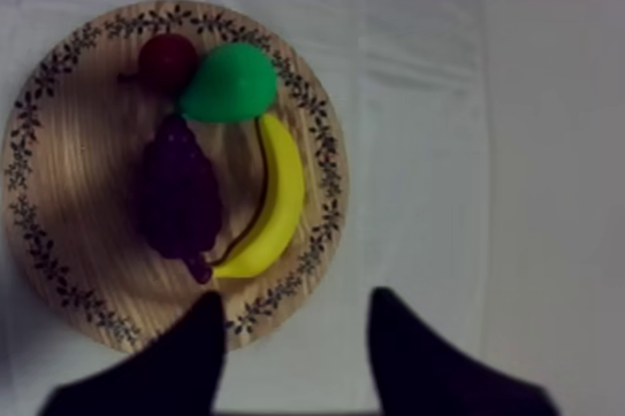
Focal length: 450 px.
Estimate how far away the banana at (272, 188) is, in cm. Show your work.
Physical size ~ 12.1 cm
Endpoints: (245, 277), (289, 135)
Size in the image = sqrt((289 - 245)**2 + (277 - 135)**2) = 149 px
Depth = focal length * physical size / size in the image = 450 * 12.1 / 149 = 36.5 cm
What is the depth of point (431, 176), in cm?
47.3
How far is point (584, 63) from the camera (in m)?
0.44
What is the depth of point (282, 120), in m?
0.38
